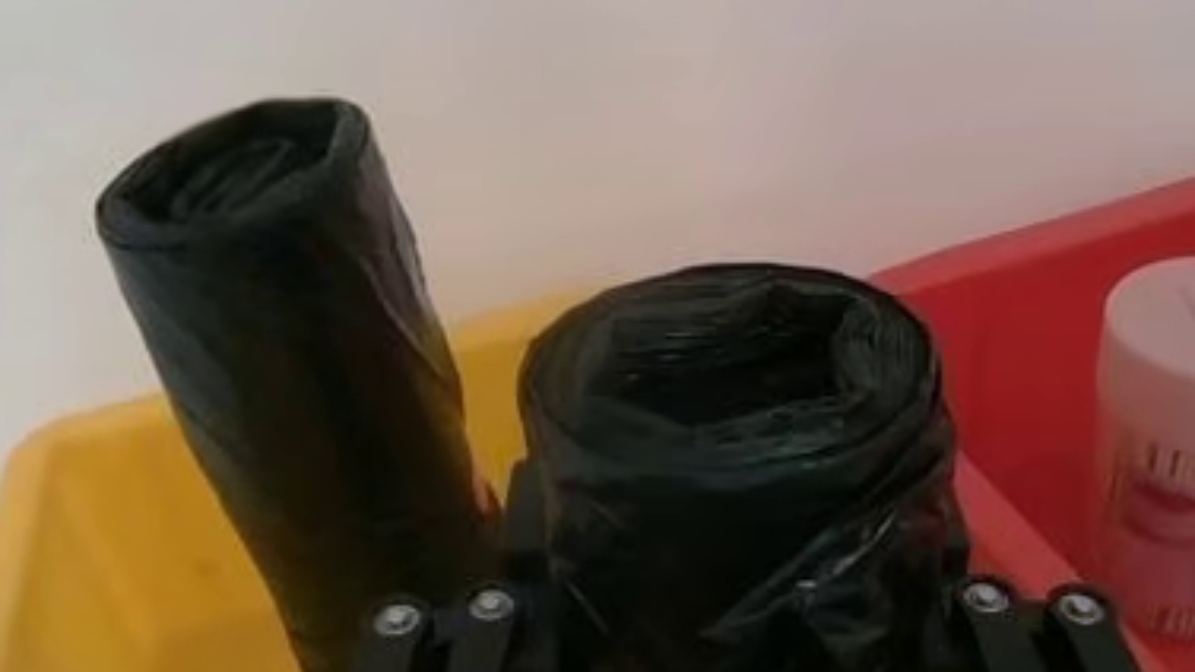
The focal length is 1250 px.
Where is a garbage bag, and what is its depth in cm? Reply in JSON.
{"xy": [258, 239], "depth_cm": 18.7}
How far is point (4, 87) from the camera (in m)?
0.332
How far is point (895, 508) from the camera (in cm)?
14.5
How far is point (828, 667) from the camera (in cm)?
14.6
